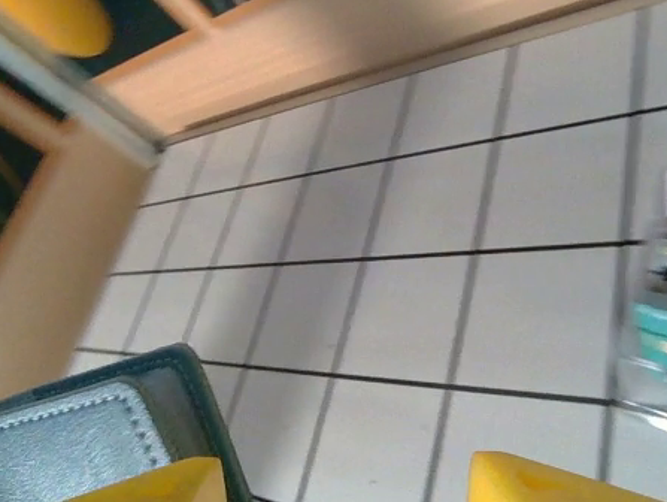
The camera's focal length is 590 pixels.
Prompt: Say which is more distant from the camera: point column 637, row 73 or point column 243, row 380.
Response: point column 243, row 380

Prompt: Nearer to camera: point column 120, row 212, or point column 364, row 87?
Response: point column 364, row 87

Prompt: How far is point column 493, row 100 from me, looking through this camera? (Unit: centimetres)
Response: around 48.6 cm

Prompt: What's the range from the camera to point column 566, row 389? (Unit: centimetres)
Response: around 34.0 cm

